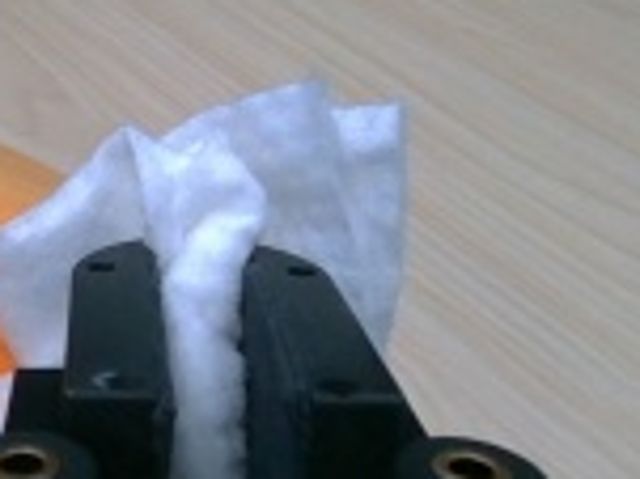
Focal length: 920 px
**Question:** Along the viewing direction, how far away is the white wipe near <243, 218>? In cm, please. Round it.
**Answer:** 11 cm.

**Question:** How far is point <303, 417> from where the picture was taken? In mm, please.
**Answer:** 72 mm.

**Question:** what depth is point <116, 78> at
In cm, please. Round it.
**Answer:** 34 cm.

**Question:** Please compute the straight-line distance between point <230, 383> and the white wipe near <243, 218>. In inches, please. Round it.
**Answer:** 1 in.

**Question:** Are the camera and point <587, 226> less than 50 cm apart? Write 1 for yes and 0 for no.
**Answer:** 1

